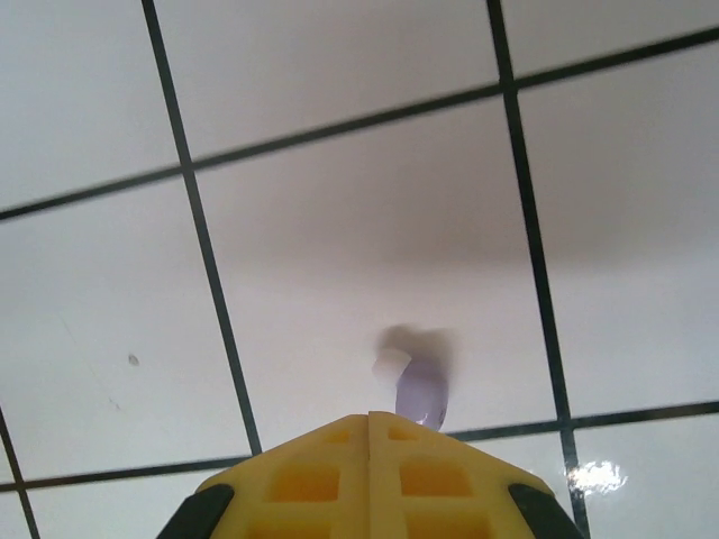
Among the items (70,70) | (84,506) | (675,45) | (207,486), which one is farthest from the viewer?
(84,506)

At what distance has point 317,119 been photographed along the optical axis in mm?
133

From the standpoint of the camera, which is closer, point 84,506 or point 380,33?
point 380,33

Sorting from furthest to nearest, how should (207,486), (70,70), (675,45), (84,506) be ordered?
1. (84,506)
2. (70,70)
3. (675,45)
4. (207,486)

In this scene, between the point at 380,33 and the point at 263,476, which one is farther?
the point at 380,33

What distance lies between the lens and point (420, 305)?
0.444 ft

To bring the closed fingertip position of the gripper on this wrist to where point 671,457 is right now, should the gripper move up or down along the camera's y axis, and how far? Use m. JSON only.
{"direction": "down", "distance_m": 0.020}

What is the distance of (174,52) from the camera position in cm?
13.7

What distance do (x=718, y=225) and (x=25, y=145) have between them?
0.216 meters

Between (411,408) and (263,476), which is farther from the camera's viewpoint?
(411,408)

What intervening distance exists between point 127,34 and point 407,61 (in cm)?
8.9

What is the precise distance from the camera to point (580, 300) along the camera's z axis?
0.419ft

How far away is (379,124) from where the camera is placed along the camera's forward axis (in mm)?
130

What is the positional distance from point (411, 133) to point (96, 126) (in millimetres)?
103

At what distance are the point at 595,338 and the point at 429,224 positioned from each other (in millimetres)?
59

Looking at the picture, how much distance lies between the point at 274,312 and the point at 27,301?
0.306 feet

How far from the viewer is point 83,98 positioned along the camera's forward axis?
0.472 ft

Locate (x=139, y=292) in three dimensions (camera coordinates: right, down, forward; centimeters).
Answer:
(-7.5, 0.6, 15.0)

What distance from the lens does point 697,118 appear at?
11.7 centimetres

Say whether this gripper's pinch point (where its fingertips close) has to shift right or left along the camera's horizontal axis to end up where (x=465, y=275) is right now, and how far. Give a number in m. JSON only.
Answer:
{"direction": "right", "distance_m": 0.030}

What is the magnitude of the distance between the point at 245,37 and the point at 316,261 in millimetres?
71

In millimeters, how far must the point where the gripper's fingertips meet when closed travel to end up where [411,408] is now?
42

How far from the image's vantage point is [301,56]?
0.131m

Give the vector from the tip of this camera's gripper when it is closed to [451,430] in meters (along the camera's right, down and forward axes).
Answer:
(0.027, 0.015, 0.046)

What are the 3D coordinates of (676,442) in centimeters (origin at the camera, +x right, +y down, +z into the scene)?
(9.3, 4.9, 12.9)

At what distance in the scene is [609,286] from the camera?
0.413ft

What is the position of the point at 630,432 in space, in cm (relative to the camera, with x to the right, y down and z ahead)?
(8.1, 4.7, 13.0)
